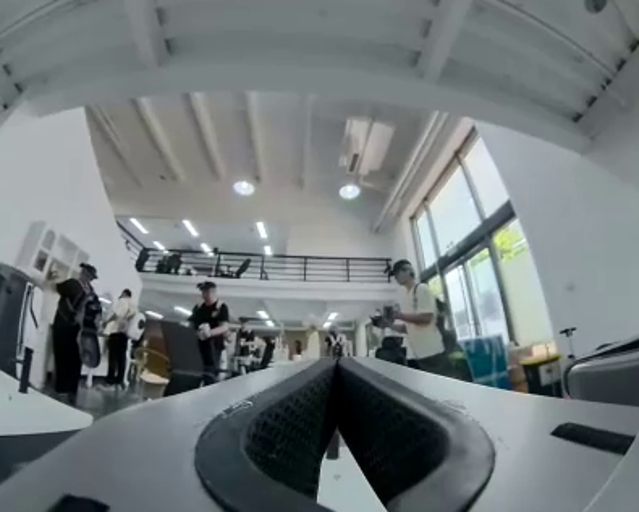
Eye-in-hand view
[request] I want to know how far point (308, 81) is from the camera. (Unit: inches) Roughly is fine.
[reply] 50 in
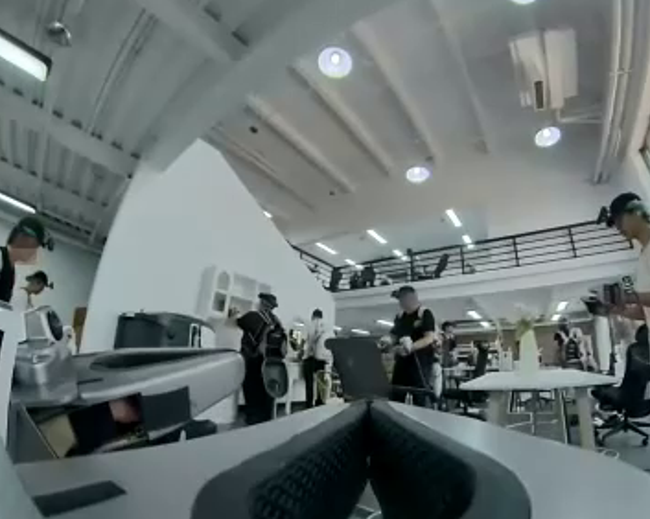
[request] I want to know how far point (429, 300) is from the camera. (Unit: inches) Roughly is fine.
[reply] 218 in
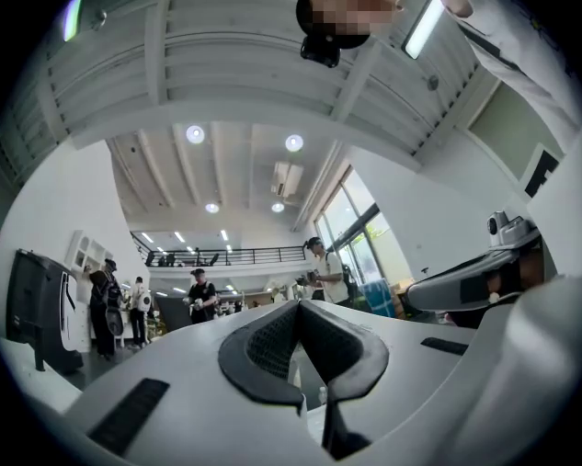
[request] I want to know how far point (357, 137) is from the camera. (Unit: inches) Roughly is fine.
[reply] 54 in
